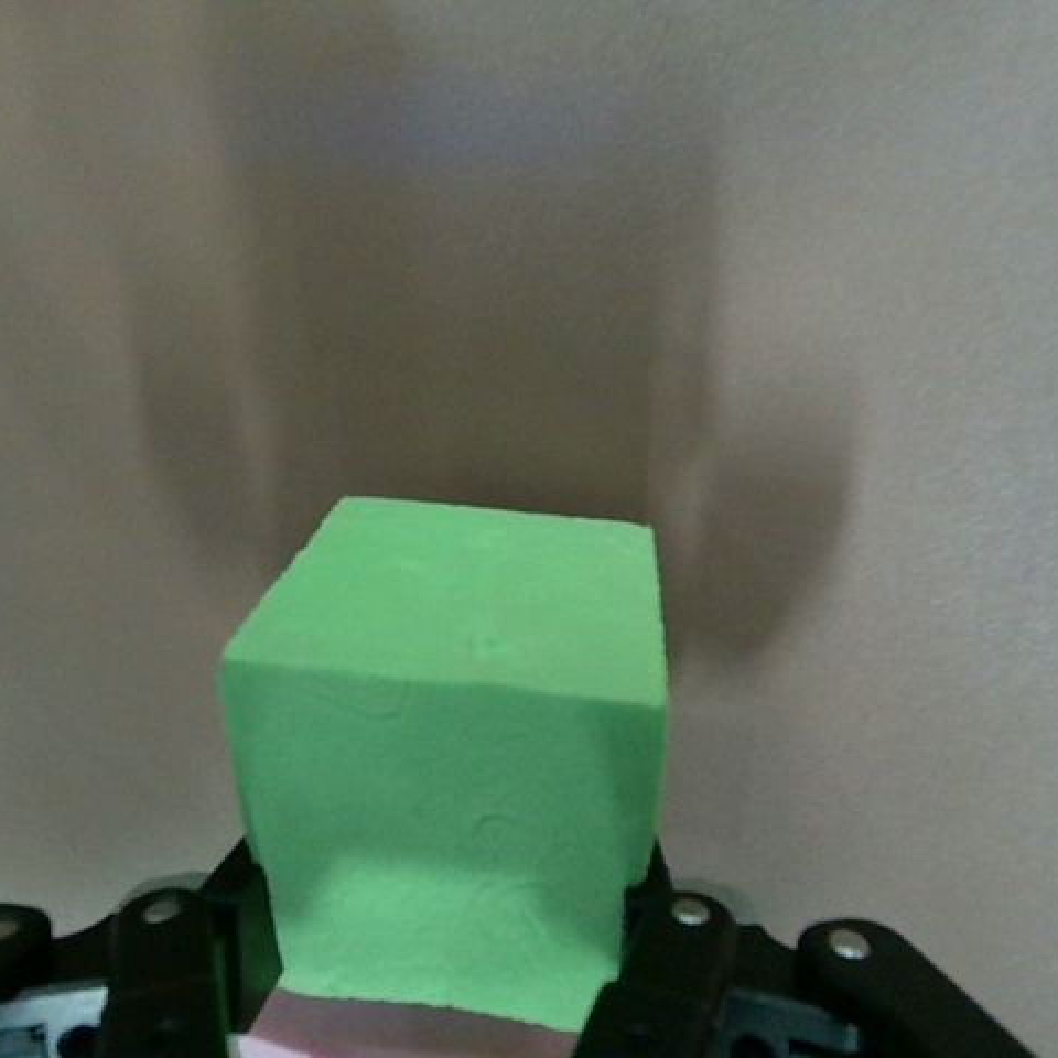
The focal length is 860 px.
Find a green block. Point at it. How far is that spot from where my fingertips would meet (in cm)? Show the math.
Where the fingertips would meet: pixel (460, 861), depth ~ 16.4 cm
Green block: pixel (446, 684), depth ~ 11.4 cm
Ahead = object depth - fingertip depth = 11.4 - 16.4 = -5.0 cm
Right of the fingertips ~ 0.1 cm
Down from the fingertips ~ -4.3 cm
Distance = sqrt(ahead**2 + right**2 + down**2) = sqrt((-5.0)**2 + 0.1**2 + (-4.3)**2) = 6.6 cm
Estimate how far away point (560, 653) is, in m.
0.121
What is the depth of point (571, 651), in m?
0.122
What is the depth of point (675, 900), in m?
0.121
